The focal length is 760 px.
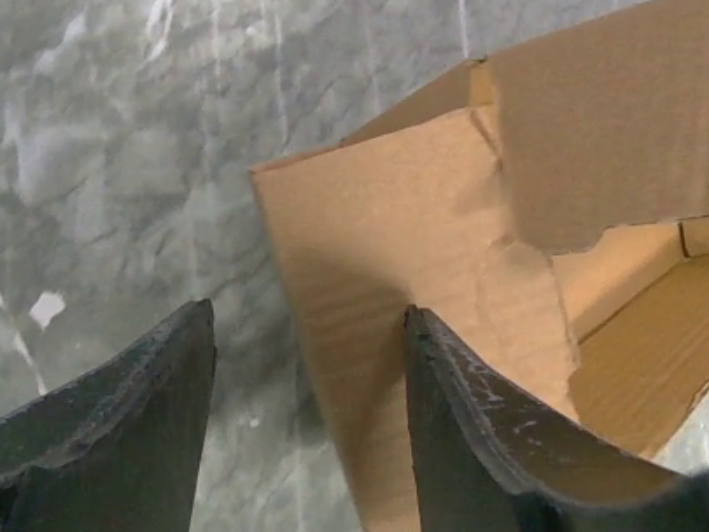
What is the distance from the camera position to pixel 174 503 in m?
0.116

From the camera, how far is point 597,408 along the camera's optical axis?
22.9cm

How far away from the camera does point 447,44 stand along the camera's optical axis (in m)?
0.250

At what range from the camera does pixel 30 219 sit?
16.7 cm

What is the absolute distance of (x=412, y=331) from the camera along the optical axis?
134 mm

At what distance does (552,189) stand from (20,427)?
0.094 metres

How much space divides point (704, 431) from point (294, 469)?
20.6cm

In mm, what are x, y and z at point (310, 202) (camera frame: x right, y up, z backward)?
(-8, 12, -141)

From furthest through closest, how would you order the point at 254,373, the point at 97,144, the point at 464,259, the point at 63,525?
1. the point at 254,373
2. the point at 97,144
3. the point at 464,259
4. the point at 63,525

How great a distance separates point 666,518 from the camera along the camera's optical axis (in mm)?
41

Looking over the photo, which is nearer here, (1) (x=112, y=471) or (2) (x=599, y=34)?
(1) (x=112, y=471)

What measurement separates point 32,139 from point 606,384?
0.182 metres

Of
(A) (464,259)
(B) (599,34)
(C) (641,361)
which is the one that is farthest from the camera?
(C) (641,361)

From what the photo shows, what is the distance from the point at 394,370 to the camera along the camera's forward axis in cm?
15.2

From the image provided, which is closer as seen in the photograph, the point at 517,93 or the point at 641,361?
the point at 517,93

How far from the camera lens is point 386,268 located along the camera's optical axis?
146mm

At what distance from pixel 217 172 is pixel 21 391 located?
0.233 ft

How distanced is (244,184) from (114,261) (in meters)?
0.041

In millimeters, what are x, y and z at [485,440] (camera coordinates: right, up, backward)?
(14, -19, -83)

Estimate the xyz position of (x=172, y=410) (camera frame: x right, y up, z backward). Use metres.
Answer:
(-0.027, -0.021, -0.113)

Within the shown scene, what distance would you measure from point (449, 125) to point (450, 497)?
0.069 m

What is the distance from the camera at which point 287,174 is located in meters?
0.139
